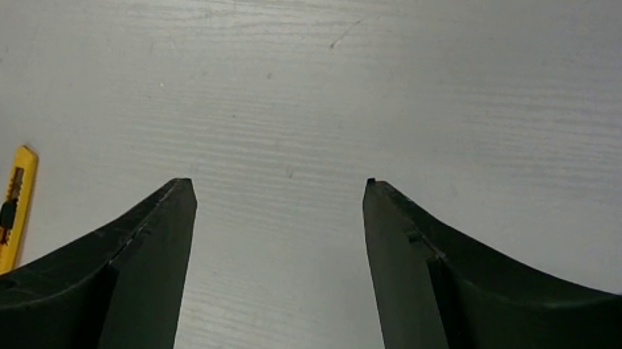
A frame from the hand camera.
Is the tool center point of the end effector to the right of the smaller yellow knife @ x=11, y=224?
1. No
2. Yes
2

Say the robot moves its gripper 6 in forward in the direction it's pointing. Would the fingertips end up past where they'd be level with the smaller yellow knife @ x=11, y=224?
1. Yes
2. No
1

